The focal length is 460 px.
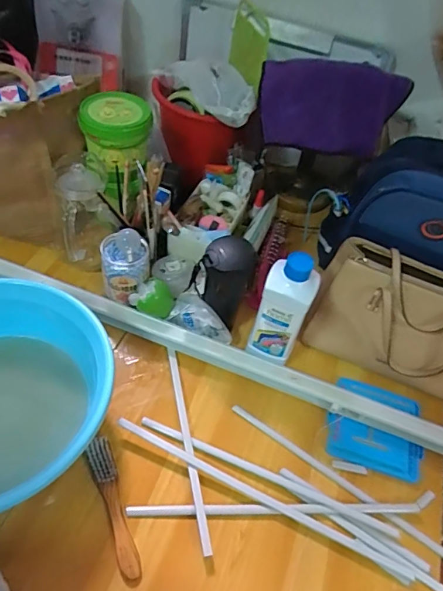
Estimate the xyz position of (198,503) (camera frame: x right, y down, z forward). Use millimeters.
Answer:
(-33, 299, 663)

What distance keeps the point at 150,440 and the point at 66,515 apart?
151 mm

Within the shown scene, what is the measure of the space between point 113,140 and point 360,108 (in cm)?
45.1

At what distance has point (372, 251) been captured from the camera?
30.18 inches

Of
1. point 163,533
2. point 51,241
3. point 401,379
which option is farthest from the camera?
point 51,241

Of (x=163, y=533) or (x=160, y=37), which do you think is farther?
(x=160, y=37)

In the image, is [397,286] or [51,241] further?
[51,241]

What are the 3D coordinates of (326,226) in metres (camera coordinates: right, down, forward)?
(0.219, -0.143, 0.960)

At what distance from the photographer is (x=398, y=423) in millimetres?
764

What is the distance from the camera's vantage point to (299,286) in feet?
2.305

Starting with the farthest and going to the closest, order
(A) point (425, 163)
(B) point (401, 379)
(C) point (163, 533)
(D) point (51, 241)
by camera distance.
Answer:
(D) point (51, 241) > (B) point (401, 379) > (A) point (425, 163) > (C) point (163, 533)

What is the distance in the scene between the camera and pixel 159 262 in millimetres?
877

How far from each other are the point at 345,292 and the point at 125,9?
79.1cm

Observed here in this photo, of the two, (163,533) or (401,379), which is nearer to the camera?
(163,533)

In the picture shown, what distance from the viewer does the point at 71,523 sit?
2.084 feet

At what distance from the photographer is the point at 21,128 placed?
792mm

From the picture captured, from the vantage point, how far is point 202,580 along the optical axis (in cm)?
60.7

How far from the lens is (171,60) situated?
1.058m

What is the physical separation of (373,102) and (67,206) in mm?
578

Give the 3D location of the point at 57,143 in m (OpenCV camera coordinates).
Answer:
(-0.306, -0.282, 0.859)

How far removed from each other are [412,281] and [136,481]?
20.59 inches

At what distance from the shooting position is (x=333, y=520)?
0.672m

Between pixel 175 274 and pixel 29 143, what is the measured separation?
0.346 metres
